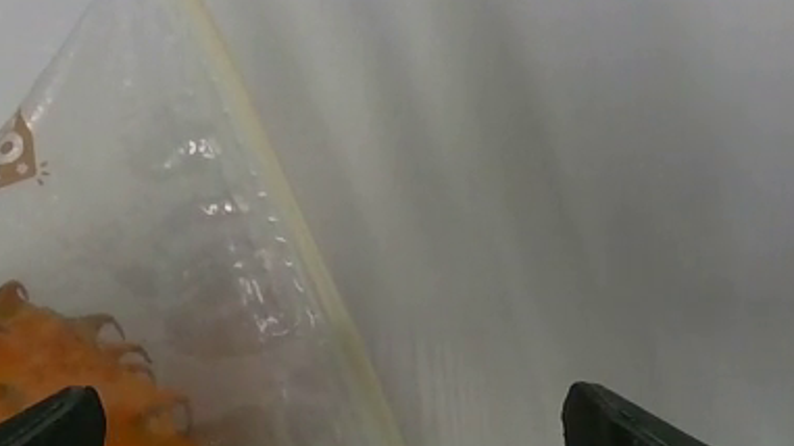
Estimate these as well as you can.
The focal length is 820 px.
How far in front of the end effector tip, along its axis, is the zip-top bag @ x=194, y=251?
8.0 cm.
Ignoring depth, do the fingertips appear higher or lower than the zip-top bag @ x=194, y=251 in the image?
Lower.
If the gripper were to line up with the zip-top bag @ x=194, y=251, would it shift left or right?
Left.
